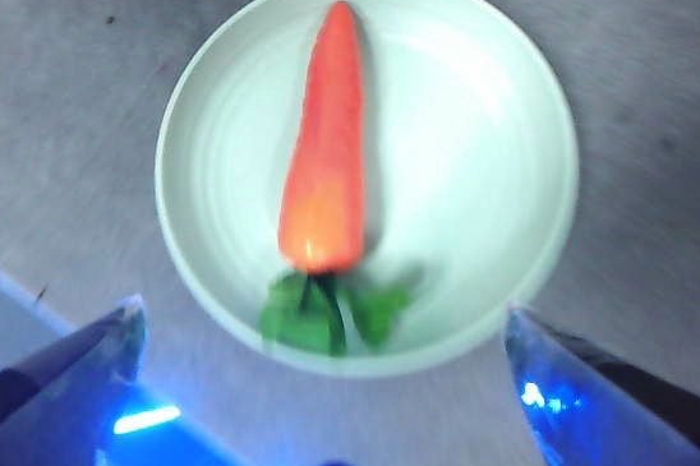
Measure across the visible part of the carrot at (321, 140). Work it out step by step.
Physical span: about 12.1 cm
Edges: (321, 28), (321, 272)
Apparent span = 272 - 28 = 244 px
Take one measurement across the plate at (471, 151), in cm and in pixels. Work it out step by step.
Physical span: about 19.6 cm
Edges: (156, 172), (576, 172)
Apparent span = 576 - 156 = 420 px
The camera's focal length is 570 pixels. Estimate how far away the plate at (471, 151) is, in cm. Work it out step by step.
Distance = focal length * physical span / apparent span = 570 * 19.6 / 420 = 26.6 cm
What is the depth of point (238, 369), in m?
0.291
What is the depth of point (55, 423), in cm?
7.3
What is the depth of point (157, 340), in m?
0.297
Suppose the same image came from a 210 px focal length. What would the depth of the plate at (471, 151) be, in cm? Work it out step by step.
Distance = focal length * physical span / apparent span = 210 * 19.6 / 420 = 9.8 cm
